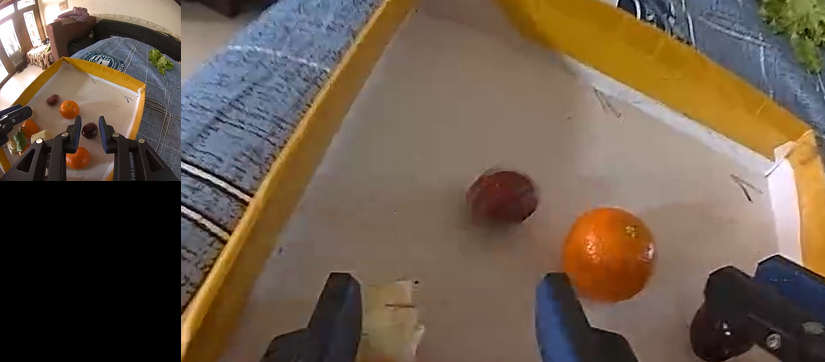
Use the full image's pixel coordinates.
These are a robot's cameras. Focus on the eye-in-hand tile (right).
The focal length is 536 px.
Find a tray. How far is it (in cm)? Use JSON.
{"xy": [627, 38], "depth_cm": 24.9}
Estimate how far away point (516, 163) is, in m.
0.22
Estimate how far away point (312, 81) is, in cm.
21.2
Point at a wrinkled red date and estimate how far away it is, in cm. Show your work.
Pixel: (501, 196)
Endpoints: (465, 199), (539, 199)
Size in the image = 539 − 465 = 74 px
Physical size ≈ 2.7 cm
Distance = focal length × physical size ÷ size in the image = 536 × 2.7 ÷ 74 = 19.6 cm
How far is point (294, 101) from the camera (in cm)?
20.2
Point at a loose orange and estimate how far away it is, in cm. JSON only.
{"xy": [606, 255], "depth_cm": 17.6}
